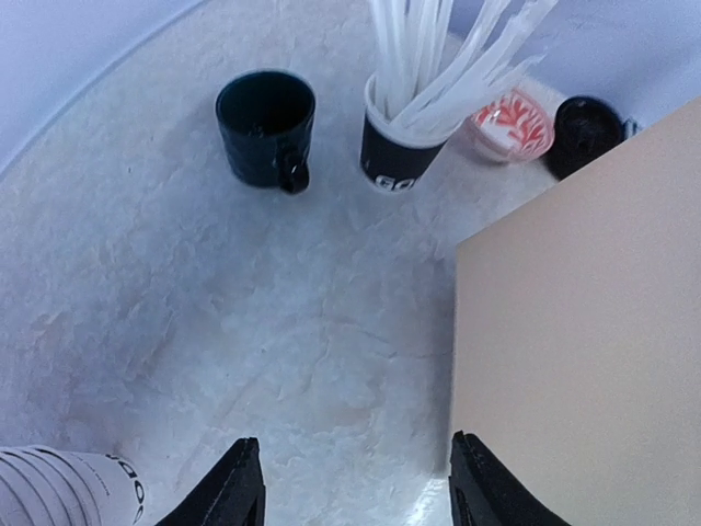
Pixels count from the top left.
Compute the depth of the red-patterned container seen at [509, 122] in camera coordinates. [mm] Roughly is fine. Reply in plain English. The distance between the lens and the red-patterned container seen at [509, 122] is 437 millimeters.
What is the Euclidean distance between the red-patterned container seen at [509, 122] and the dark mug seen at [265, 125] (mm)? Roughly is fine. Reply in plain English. The real-world distance between the red-patterned container seen at [509, 122] and the dark mug seen at [265, 125] is approximately 296 millimeters.
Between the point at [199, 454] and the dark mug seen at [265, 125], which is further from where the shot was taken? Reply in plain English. Seen from the camera, of the dark mug seen at [265, 125] and the point at [199, 454] the further one is the dark mug seen at [265, 125].
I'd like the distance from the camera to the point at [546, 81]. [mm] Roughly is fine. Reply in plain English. From where the picture was taken, the point at [546, 81] is about 592 millimeters away.
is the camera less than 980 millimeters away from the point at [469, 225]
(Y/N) Y.
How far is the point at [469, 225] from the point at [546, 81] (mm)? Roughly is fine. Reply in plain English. The estimated distance from the point at [546, 81] to the point at [469, 225] is 421 millimeters.
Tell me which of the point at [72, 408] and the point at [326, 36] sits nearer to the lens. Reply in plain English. In the comparison between the point at [72, 408] and the point at [326, 36], the closer to the camera is the point at [72, 408].
